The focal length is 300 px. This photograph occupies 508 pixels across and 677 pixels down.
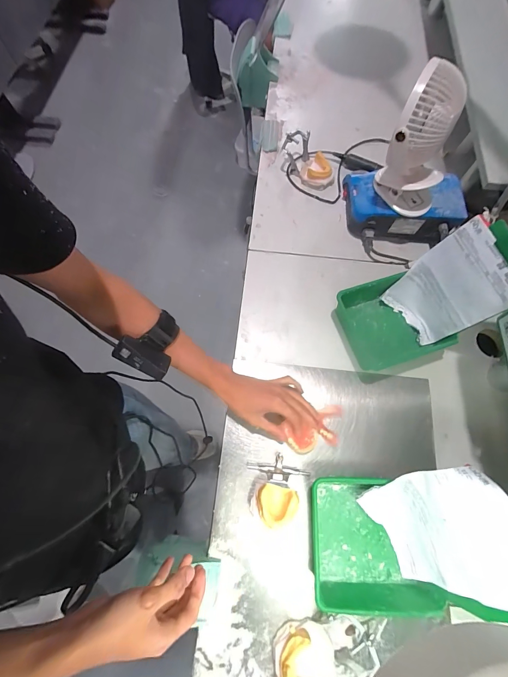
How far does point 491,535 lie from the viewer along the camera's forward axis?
35.4 cm

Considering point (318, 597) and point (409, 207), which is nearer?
point (318, 597)

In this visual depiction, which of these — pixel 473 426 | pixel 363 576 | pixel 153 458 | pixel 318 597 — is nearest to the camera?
pixel 318 597

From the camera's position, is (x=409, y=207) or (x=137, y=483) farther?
(x=409, y=207)

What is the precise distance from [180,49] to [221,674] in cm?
283.6

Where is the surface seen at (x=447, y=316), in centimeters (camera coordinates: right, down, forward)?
(34.5, -4.0, 53.6)

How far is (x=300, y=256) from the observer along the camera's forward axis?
637mm

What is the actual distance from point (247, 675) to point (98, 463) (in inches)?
14.13

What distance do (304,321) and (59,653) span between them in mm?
523

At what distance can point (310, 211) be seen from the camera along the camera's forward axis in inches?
26.68

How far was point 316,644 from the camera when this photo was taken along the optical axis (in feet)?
1.412

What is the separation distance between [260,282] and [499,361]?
0.483m

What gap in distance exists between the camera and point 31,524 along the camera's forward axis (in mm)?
328

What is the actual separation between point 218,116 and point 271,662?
2530 mm

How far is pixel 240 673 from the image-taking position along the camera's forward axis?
0.428 metres

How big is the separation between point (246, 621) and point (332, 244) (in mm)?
663

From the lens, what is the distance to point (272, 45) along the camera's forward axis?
92.6 cm

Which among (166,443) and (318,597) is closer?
(318,597)

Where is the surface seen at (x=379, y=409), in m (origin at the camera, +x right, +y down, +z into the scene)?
(0.229, 0.129, 0.553)

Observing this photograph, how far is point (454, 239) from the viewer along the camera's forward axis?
1.584ft

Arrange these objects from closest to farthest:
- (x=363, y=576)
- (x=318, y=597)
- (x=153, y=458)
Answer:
(x=318, y=597)
(x=363, y=576)
(x=153, y=458)

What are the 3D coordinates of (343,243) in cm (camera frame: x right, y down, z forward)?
(19.2, -20.7, 64.5)

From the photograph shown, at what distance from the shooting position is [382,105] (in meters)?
0.739
